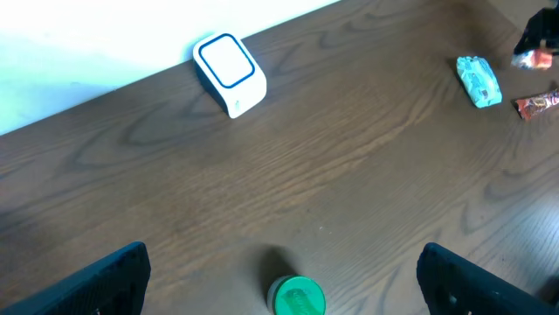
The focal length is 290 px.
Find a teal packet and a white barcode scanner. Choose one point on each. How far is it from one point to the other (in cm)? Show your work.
Teal packet: pixel (476, 74), depth ≈ 62.8 cm
White barcode scanner: pixel (230, 73), depth ≈ 48.0 cm
Difference across the image ≈ 52.4 cm
Depth difference = 62.8 - 48.0 = 14.8 cm
Straight-line distance = √(difference across the image² + depth difference²) = √(52.4² + 14.8²) = 54.4 cm
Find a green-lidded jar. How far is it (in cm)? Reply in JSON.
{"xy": [295, 294], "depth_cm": 35.7}
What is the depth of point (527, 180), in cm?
58.8
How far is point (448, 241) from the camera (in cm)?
50.9
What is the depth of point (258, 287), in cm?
43.0
